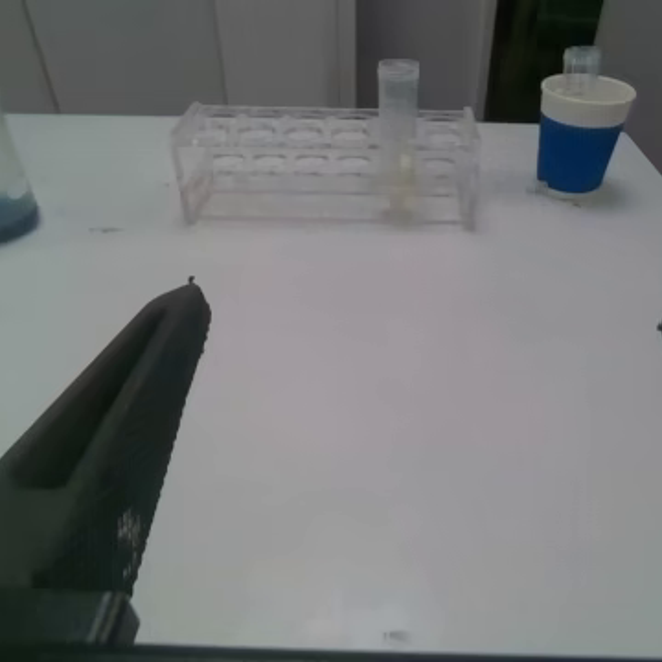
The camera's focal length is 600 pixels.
Can you tell whether the blue paper cup is broader than 0.1 m?
Answer: no
